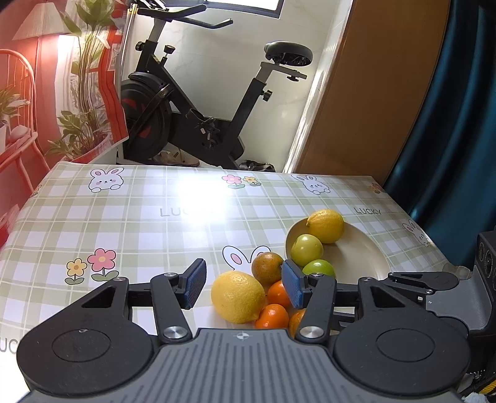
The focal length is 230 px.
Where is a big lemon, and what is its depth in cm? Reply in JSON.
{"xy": [238, 297], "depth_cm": 21.7}
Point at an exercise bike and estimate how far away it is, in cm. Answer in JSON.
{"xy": [150, 90], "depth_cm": 94.3}
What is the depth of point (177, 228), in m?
0.334
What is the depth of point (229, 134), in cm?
103.7
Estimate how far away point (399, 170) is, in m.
0.622
